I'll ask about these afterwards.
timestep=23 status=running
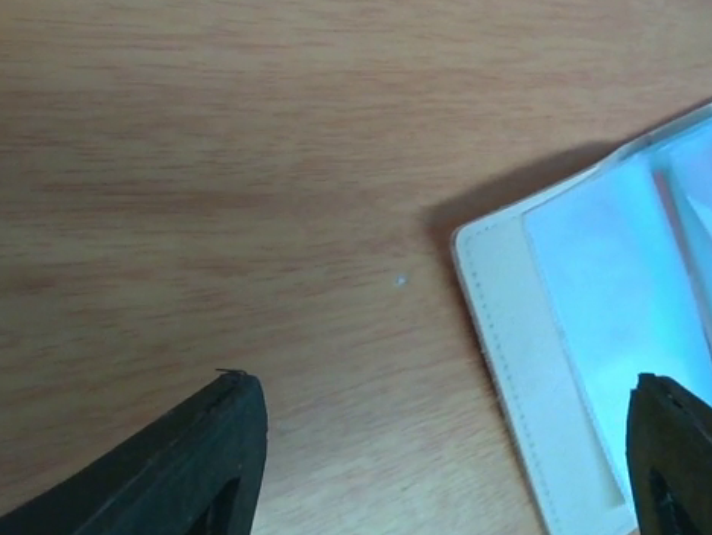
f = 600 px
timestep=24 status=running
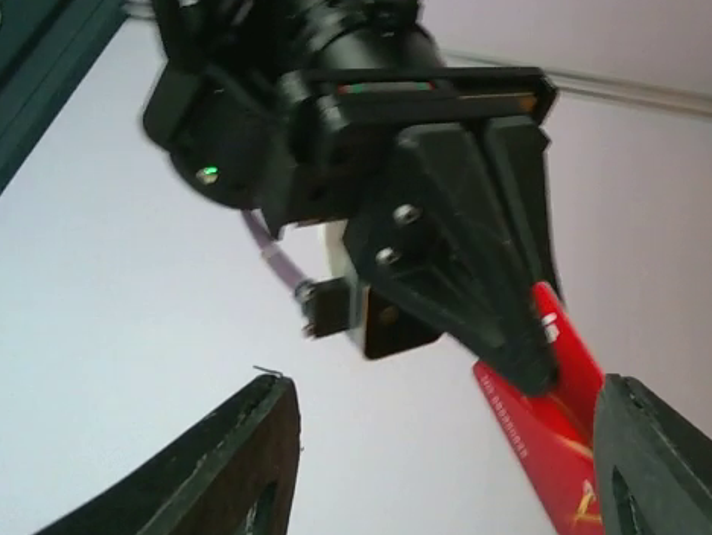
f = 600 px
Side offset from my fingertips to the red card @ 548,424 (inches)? Right by 1.1 inches.
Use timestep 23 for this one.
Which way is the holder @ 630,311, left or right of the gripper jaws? Right.
